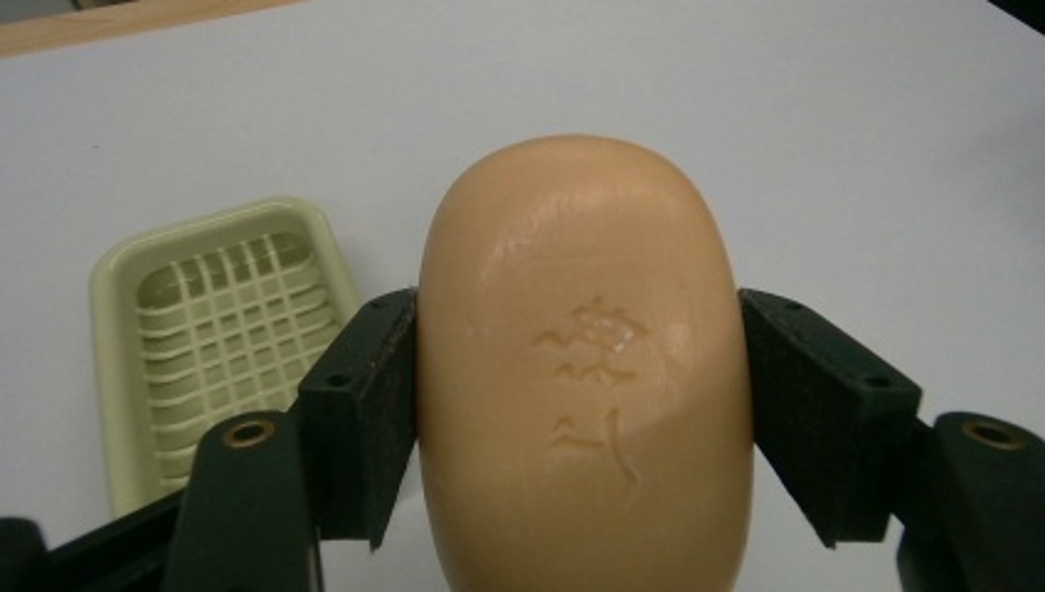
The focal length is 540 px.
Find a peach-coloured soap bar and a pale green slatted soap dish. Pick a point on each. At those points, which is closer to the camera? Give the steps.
Peach-coloured soap bar: at (585, 403), depth ≈ 7.7 cm
Pale green slatted soap dish: at (227, 302), depth ≈ 20.7 cm
Depths: 7.7 < 20.7
Answer: peach-coloured soap bar
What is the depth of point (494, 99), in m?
0.30
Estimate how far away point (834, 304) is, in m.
0.25
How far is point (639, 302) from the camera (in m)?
0.08
